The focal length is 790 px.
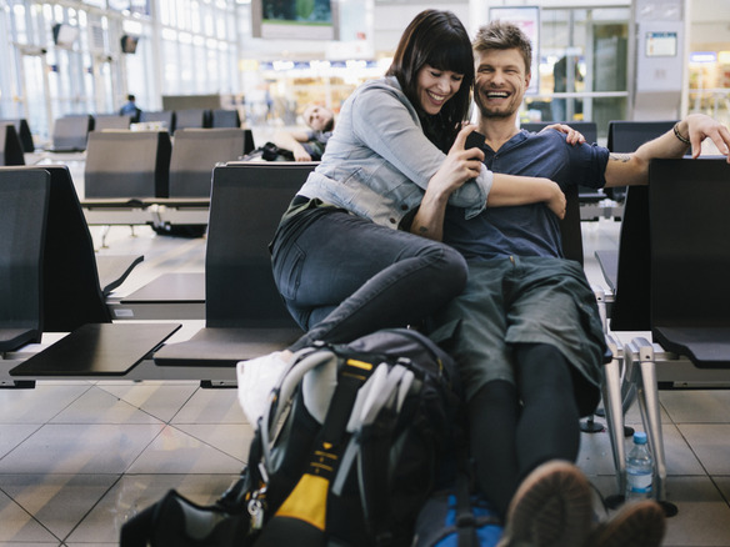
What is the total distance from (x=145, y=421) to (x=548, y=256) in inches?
61.3

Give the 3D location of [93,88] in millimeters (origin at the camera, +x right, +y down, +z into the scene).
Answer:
(-5987, -4097, 17894)

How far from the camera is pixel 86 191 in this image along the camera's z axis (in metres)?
5.65

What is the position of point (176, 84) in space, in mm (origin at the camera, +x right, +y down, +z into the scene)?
(-5259, -5308, 22596)

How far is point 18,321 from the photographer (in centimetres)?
251

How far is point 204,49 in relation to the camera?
25149mm

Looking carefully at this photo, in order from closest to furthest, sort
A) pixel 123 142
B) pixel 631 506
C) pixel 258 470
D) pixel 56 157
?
pixel 631 506 → pixel 258 470 → pixel 123 142 → pixel 56 157

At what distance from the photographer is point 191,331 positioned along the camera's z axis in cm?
390

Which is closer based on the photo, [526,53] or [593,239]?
[526,53]

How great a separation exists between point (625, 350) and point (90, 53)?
1750cm

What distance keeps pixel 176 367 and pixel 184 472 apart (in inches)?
16.2

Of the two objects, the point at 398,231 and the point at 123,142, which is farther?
the point at 123,142

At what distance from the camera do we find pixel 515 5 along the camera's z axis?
925 cm

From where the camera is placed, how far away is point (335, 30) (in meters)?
11.5

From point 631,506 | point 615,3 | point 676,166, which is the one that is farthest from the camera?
point 615,3

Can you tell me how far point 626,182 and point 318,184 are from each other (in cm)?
93

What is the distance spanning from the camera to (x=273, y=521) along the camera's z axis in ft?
4.57

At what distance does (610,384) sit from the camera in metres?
2.05

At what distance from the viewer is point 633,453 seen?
2155mm

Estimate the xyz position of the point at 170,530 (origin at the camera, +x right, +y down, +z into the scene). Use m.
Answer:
(-0.34, 0.45, 1.41)

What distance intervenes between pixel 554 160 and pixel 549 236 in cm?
22

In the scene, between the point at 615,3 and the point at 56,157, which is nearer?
the point at 615,3

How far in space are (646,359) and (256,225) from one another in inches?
50.0
